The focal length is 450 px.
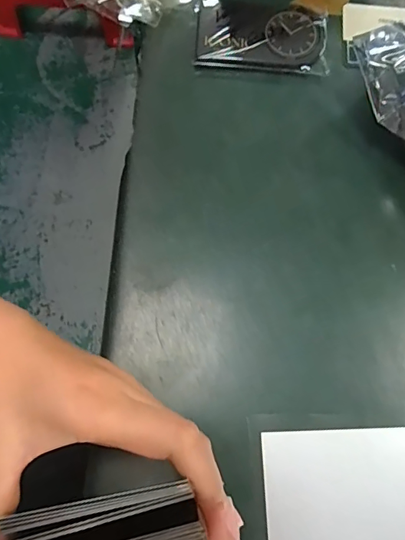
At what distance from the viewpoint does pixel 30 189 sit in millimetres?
1119

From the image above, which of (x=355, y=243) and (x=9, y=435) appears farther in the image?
(x=355, y=243)

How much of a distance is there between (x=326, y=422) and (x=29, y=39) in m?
1.321

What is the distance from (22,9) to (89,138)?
426mm

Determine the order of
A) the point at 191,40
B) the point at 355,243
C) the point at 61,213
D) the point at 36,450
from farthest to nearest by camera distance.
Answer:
1. the point at 61,213
2. the point at 191,40
3. the point at 355,243
4. the point at 36,450

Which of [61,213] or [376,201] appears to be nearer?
[376,201]

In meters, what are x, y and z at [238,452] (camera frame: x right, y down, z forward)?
(0.020, 0.104, 0.247)

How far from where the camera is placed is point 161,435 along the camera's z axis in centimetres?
18.3

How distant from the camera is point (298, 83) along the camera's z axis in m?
0.322

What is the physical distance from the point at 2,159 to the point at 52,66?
11.53 inches

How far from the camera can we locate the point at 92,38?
49.31 inches

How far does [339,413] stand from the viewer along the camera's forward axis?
25.7cm

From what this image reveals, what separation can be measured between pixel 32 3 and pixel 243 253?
1204mm

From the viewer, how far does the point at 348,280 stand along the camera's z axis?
28.7 cm

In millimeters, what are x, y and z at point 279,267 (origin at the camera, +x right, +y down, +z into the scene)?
(49, 0, 291)

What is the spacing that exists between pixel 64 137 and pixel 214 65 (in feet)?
3.125

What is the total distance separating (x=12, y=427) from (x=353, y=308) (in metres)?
0.204

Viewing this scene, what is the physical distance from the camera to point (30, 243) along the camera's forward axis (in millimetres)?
1072

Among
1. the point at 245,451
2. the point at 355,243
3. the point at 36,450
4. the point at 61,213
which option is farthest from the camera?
the point at 61,213

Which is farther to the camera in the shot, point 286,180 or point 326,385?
point 286,180

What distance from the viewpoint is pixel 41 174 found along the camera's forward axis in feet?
3.690

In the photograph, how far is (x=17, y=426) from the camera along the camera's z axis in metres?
0.193

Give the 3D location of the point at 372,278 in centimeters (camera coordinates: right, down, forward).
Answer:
(10.7, 0.7, 28.6)
